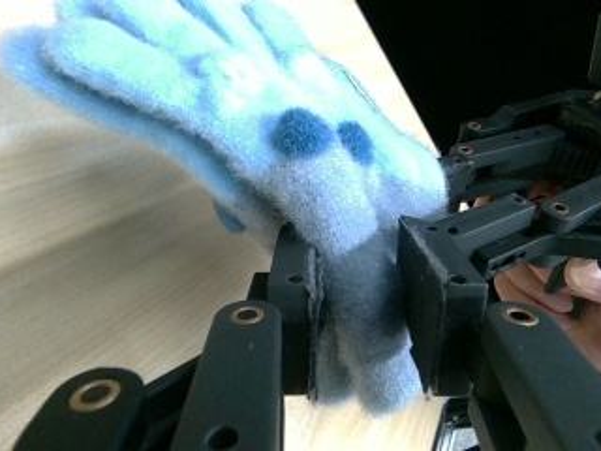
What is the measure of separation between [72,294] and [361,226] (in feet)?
0.300

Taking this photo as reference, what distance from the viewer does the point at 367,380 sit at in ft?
0.287

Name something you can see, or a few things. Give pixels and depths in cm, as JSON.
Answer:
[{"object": "glove", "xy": [282, 160], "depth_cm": 8.2}]

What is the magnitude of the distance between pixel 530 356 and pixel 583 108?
14.8 cm

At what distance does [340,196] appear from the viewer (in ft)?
0.282

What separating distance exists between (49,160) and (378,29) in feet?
1.482

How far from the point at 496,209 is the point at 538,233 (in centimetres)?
1.8

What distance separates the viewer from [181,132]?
8.2cm

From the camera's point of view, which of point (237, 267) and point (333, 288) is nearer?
point (333, 288)

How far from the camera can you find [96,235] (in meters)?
0.137

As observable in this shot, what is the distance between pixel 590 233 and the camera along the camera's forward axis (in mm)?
116

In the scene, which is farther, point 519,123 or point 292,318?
point 519,123

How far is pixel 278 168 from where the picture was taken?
0.082 meters

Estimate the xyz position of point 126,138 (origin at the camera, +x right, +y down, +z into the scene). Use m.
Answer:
(-0.066, -0.033, 0.159)

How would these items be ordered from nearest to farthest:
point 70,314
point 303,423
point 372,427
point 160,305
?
point 70,314, point 160,305, point 303,423, point 372,427

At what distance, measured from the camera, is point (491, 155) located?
146 millimetres

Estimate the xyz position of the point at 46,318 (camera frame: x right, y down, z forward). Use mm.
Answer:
(-72, 26, 118)

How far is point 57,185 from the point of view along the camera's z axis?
13.4cm
